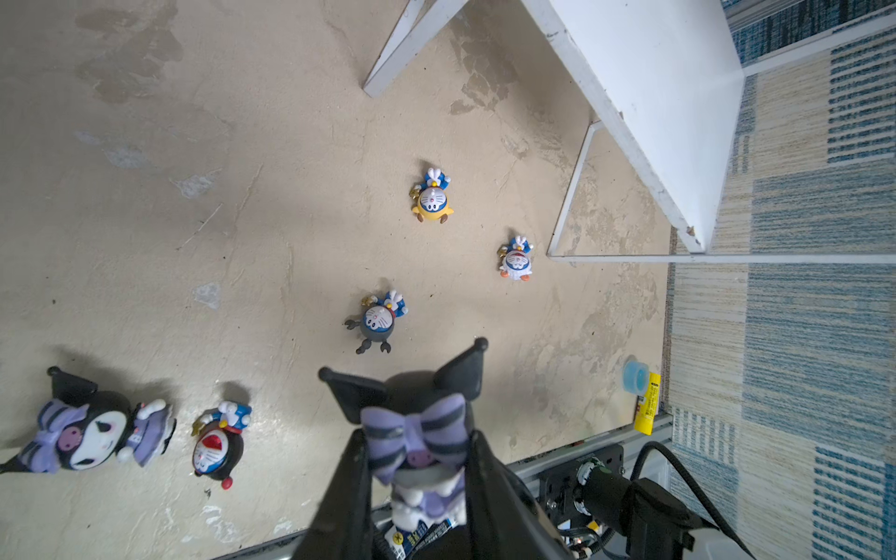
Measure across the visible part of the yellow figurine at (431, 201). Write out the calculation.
Real size ≈ 4.5 cm
Edge pixels: (428, 170), (433, 219)
Size in the image = √((433 − 428)² + (219 − 170)²) = 49 px
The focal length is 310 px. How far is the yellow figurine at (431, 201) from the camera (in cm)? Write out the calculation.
Depth = focal length × real size ÷ size in the image = 310 × 4.5 ÷ 49 = 28.5 cm
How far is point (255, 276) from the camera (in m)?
0.233
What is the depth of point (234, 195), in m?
0.225
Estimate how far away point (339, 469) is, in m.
0.073
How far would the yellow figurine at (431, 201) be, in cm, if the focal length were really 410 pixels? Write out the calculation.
Depth = focal length × real size ÷ size in the image = 410 × 4.5 ÷ 49 = 37.7 cm
